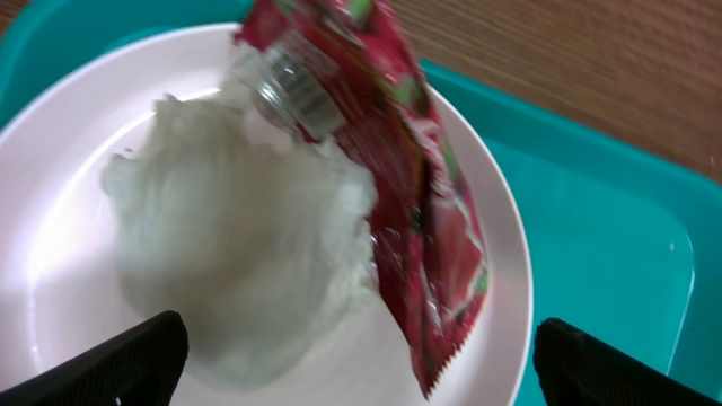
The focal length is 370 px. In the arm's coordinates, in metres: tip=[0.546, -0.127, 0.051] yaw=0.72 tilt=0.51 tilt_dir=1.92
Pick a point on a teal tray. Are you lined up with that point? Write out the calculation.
Teal tray: at (623, 212)
Going straight down, the gripper lands at: (335, 294)
Error right in the image: about 0.135 m
Error up in the image: about 0.032 m
Image right, in the arm's axes = (cos(yaw), sin(yaw)) = (cos(0.72), sin(0.72)) = (0.752, 0.659)
Image up, in the arm's axes = (-sin(yaw), cos(yaw)) = (-0.659, 0.752)
Move = error right * image right + error up * image up = 0.135 * (0.752, 0.659) + 0.032 * (-0.659, 0.752) = (0.080, 0.113) m
Goal = tip + move = (0.546, -0.127) + (0.080, 0.113) = (0.626, -0.014) m
Distance to move = sqrt(0.080^2 + 0.113^2) = 0.138 m
Lined up (within 0.02 m)? 0.138 >= 0.02, so no
